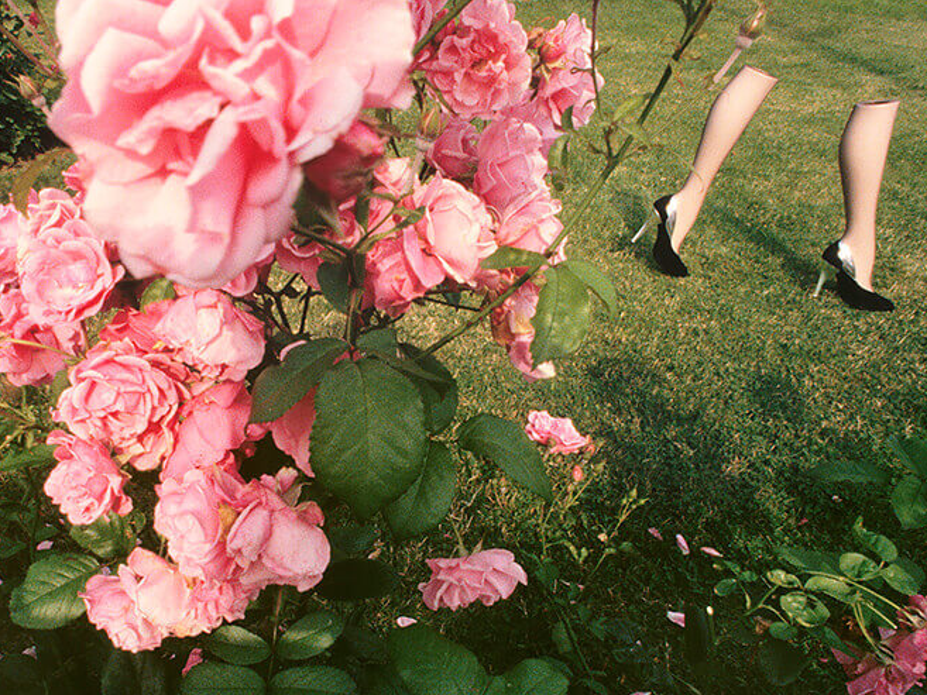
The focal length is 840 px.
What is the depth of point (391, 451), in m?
0.325
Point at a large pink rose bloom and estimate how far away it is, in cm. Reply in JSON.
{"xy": [216, 86], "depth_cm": 24.8}
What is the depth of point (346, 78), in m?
0.248
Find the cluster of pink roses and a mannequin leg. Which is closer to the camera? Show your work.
Cluster of pink roses: pixel (898, 653), depth ≈ 56.8 cm
Mannequin leg: pixel (717, 145), depth ≈ 154.7 cm
Comparison: 56.8 < 154.7
Closer: cluster of pink roses
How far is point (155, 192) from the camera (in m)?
0.261
